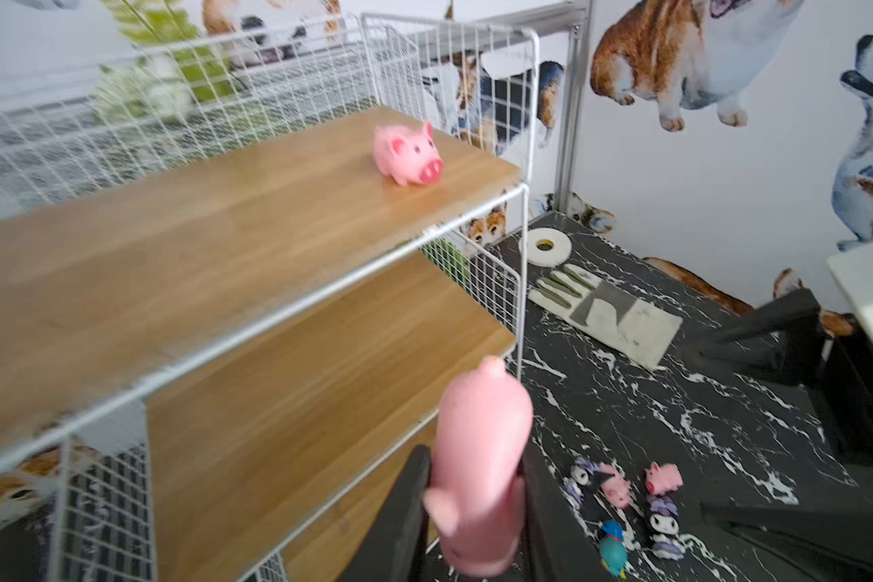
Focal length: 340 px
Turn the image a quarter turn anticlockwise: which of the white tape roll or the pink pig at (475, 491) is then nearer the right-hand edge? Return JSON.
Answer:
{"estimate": "the pink pig"}
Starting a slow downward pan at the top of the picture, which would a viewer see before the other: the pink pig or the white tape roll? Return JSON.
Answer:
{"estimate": "the white tape roll"}
